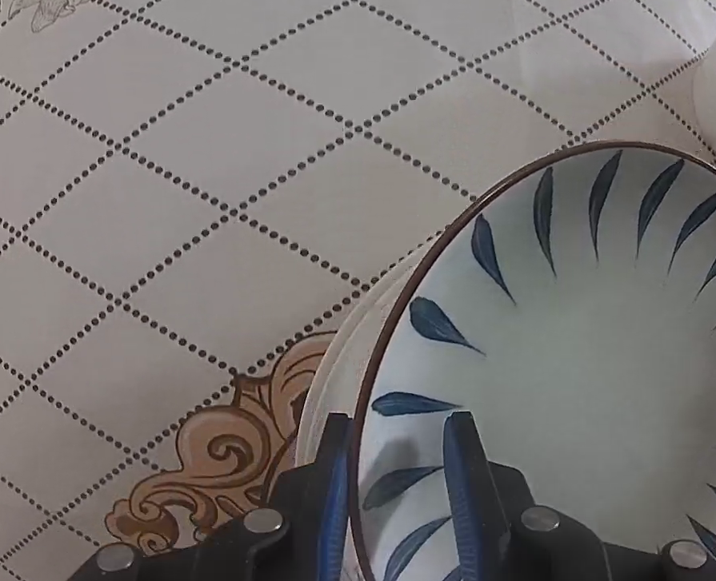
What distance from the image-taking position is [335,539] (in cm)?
7.9

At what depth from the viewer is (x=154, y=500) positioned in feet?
0.640

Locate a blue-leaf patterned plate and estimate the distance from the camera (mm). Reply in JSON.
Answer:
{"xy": [592, 361], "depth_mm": 143}

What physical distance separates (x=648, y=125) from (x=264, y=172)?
0.200 m

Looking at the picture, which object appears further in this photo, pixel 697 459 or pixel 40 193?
pixel 40 193

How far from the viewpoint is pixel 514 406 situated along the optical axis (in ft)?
0.456

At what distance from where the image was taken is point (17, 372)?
7.39 inches

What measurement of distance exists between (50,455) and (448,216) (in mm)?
216

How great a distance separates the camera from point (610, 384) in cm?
14.4

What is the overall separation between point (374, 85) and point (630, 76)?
144 millimetres

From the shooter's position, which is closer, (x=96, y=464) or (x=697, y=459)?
(x=697, y=459)

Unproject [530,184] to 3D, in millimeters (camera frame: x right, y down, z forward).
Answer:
(45, -28, 120)

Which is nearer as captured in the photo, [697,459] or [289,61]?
[697,459]

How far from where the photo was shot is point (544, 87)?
0.699 ft

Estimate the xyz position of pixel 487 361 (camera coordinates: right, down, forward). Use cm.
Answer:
(3.7, 2.0, 13.4)

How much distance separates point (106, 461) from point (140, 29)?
0.199m

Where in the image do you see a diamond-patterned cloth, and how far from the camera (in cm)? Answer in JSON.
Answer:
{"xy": [233, 113], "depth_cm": 19.8}

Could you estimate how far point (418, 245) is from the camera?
0.207 m

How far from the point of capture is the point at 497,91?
0.690 feet
